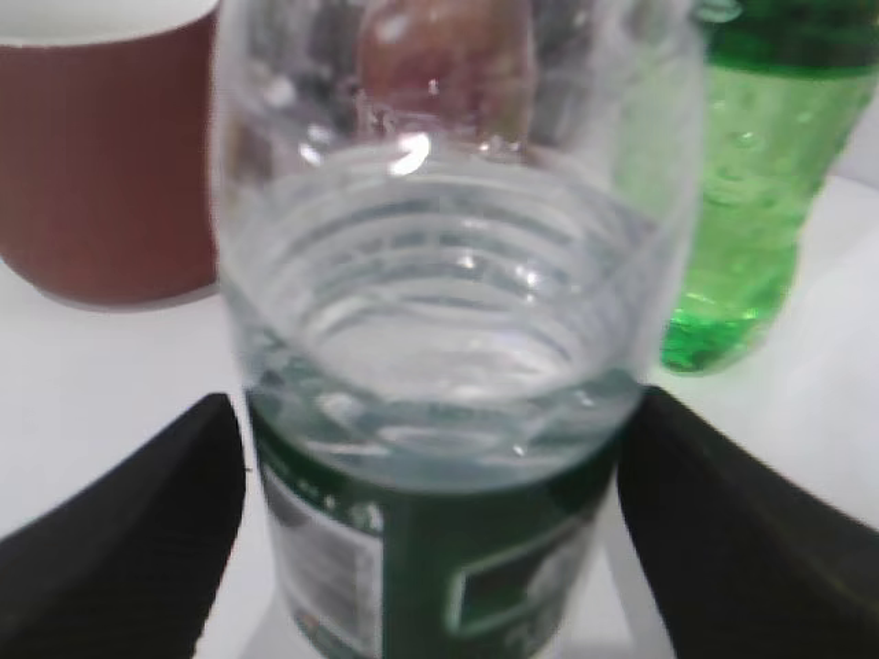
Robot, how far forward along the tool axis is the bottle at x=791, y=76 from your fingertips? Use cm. 5
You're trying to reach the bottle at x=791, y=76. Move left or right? right
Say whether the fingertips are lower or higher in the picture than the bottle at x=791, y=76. lower
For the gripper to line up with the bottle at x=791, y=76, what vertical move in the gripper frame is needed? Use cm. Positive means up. +6
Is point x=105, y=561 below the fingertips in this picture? yes
